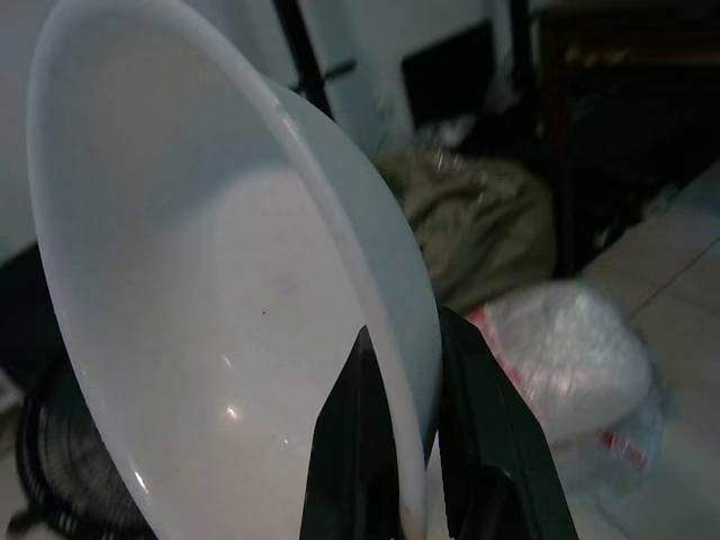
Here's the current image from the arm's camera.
- Are the camera and point (170, 330) separated by more than 4 inches? True or false?
- True.
- Looking at this photo, what's the depth of point (205, 489)? Use inches. Answer in a sentence.
- The range from the camera to point (205, 489) is 5.9 inches.
- Distance to point (154, 259) exceeds distance to point (235, 70) by how much? Use inches. Answer in a sentence.
- How much farther point (154, 259) is than point (235, 70) from the camera: 3.6 inches.
- How long would a straight line from point (154, 259) to point (271, 428) be? Use inches. Answer in a sentence.
- The straight-line distance between point (154, 259) and point (271, 428) is 2.7 inches.
- Which is closest to the camera between point (271, 428) and point (254, 104)? Answer in a sentence.
- Of point (254, 104) and point (271, 428), the one nearer the lens is point (254, 104).
- camera to point (294, 216) distance pls
Use inches. Answer in a sentence.
- The scene depth at point (294, 216) is 4.8 inches.
